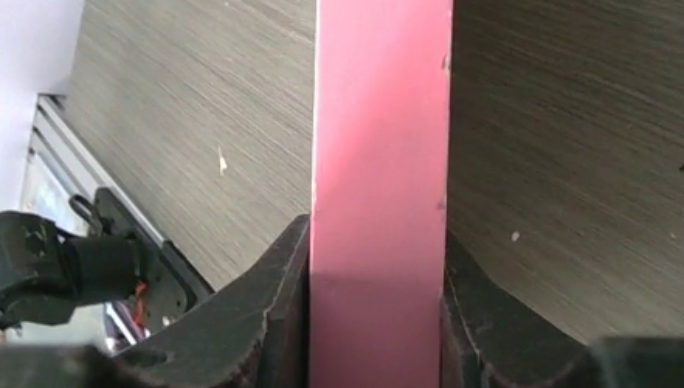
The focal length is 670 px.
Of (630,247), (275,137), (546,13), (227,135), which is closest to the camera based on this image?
(630,247)

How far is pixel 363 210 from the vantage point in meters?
0.11

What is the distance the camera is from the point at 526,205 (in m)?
0.34

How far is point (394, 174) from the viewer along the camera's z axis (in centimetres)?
10.5

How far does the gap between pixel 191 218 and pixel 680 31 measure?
16.62 inches

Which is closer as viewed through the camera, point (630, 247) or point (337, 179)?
point (337, 179)

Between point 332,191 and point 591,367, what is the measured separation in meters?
0.07

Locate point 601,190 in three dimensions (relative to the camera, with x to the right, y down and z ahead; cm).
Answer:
(12.3, -0.2, 31.0)

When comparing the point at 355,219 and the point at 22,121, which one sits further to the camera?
the point at 22,121

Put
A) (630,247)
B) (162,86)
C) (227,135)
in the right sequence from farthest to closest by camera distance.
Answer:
(162,86)
(227,135)
(630,247)

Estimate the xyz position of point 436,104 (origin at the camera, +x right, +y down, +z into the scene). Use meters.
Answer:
(0.015, -0.014, 0.103)

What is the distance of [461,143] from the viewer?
370 mm

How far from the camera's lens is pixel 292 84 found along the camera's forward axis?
1.569 ft

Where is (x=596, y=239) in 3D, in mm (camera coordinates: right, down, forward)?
(122, 22, 313)

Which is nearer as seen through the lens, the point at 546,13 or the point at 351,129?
the point at 351,129

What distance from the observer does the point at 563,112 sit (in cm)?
32.3

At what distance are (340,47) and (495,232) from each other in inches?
10.64

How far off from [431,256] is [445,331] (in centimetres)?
1.2

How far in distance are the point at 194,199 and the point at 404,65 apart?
49.8 cm

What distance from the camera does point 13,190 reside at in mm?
880

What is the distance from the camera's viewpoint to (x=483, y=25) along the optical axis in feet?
1.17

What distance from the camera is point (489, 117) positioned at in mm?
355

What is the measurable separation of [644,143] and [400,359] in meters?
0.23
